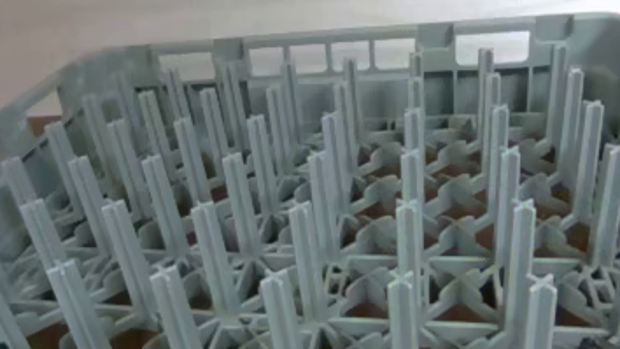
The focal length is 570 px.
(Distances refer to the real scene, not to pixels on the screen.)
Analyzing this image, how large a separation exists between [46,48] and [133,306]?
17.70 inches

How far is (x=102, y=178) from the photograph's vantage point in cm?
49.7

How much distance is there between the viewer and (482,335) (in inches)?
11.95

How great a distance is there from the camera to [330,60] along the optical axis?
1.733 feet

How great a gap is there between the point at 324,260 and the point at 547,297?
0.168 m

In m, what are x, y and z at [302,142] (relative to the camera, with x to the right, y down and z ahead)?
(-0.007, -0.028, 0.512)

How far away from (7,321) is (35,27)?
46.4cm

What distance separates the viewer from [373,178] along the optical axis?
459mm

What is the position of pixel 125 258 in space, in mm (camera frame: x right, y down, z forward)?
(-108, 49, 329)

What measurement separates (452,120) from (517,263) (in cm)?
26.5

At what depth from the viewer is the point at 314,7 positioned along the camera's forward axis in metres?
0.595

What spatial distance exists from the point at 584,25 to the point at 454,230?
227 millimetres

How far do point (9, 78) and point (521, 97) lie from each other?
596 millimetres

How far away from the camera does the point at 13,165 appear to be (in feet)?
1.426

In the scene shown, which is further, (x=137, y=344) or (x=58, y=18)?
(x=58, y=18)

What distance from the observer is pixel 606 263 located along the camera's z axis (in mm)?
328

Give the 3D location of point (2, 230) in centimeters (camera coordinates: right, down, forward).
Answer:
(-23.1, 4.2, 42.1)

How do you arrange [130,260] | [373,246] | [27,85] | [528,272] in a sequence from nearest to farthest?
1. [528,272]
2. [130,260]
3. [373,246]
4. [27,85]

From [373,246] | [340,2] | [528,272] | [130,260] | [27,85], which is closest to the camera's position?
[528,272]

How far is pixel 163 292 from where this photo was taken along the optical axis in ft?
0.840

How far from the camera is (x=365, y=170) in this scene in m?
0.467

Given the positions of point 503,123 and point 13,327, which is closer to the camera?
point 13,327

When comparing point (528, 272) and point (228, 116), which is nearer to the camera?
point (528, 272)
